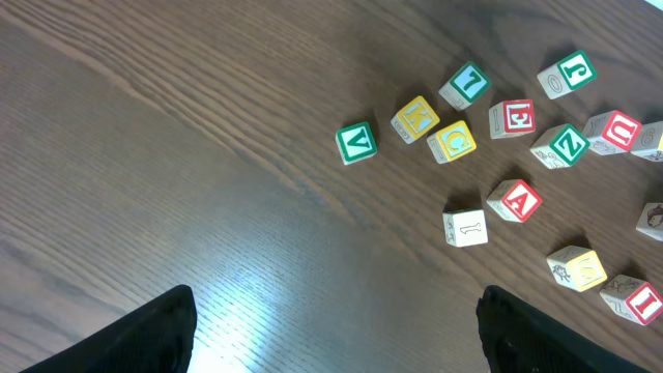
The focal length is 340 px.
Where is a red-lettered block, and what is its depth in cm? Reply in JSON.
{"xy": [514, 201], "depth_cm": 30.6}
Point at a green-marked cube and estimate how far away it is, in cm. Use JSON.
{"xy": [355, 141], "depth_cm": 30.4}
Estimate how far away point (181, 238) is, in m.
0.33
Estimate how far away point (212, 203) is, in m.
0.33
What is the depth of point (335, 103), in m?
0.34
